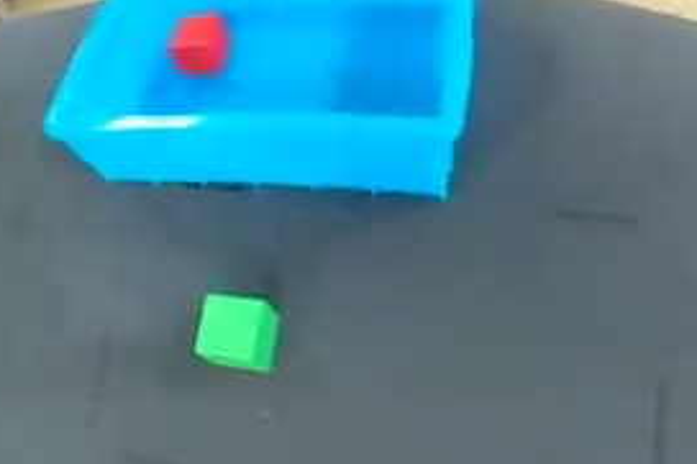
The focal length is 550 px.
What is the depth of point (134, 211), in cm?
30.7
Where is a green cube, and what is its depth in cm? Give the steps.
Position in the image: (237, 334)
Edges: (231, 369), (243, 295)
Size in the image = sqrt((243 - 231)^2 + (369 - 295)^2) = 75 px
Physical size: about 3.5 cm
Depth = focal length * physical size / size in the image = 550 * 3.5 / 75 = 25.7 cm
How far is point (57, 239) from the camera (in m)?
0.309
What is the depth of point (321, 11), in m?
0.335
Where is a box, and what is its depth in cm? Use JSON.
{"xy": [262, 155], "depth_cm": 26.3}
